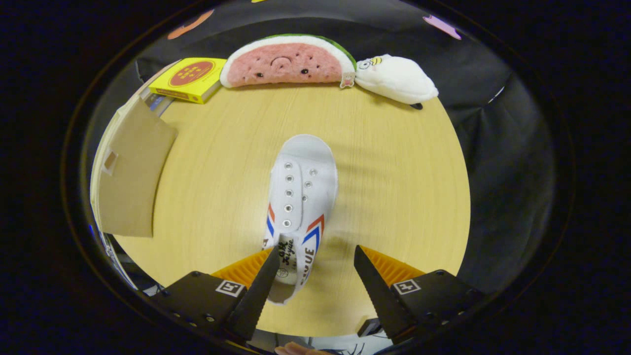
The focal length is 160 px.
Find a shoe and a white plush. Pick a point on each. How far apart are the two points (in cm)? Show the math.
Shoe: pixel (300, 197), depth ≈ 17.3 cm
White plush: pixel (397, 79), depth ≈ 22.1 cm
Gap across the image ≈ 30.6 cm
Depth gap = 22.1 − 17.3 = 4.8 cm
Total distance = √(gap across the image² + depth gap²) = √(30.6² + 4.8²) = 31.0 cm
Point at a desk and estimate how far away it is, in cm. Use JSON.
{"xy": [395, 197], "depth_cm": 21.9}
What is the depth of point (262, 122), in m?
0.256
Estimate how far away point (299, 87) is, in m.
0.294
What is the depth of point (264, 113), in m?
0.264
